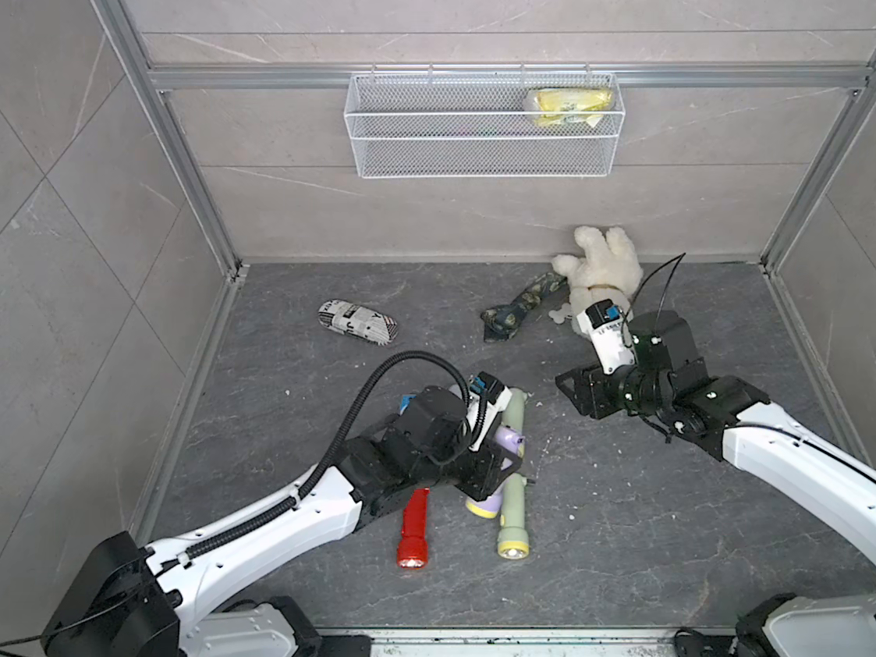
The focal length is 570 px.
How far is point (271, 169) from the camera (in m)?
1.091
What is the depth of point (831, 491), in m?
0.484
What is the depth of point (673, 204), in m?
1.159
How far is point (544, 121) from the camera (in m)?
0.900
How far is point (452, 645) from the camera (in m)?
0.782
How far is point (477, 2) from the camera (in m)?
0.859
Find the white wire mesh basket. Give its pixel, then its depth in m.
(523, 126), 0.913 m
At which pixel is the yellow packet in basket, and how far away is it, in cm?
(559, 105), 86.3 cm
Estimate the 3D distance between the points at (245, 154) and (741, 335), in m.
1.015
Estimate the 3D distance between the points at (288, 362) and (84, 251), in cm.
37.8
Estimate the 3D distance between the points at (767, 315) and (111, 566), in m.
1.151
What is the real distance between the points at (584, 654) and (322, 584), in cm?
37.9
